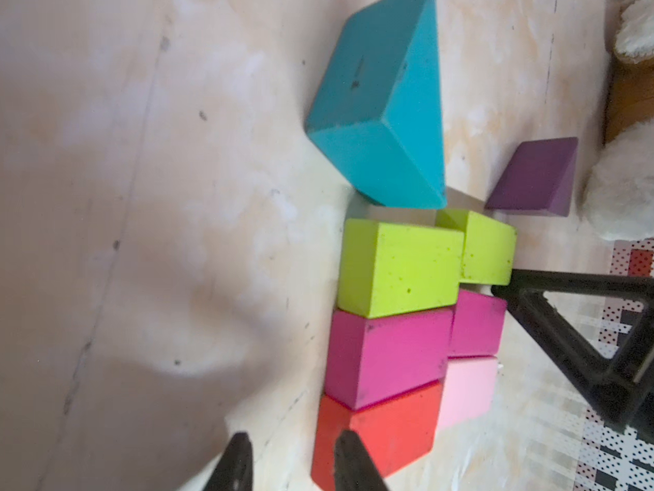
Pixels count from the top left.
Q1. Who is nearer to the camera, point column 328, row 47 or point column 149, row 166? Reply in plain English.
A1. Point column 149, row 166.

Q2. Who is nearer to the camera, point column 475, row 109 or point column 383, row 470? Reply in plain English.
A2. Point column 383, row 470.

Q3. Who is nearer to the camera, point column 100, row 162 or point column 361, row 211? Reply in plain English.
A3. Point column 100, row 162.

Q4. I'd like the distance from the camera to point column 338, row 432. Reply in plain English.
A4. About 11.5 cm from the camera.

